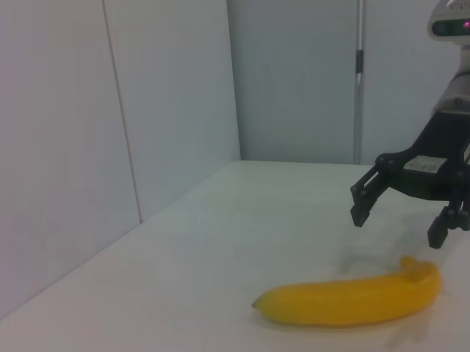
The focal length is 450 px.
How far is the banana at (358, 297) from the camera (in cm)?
43.2
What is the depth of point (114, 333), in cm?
42.3
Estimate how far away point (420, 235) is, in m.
0.555
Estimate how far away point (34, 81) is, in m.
0.476
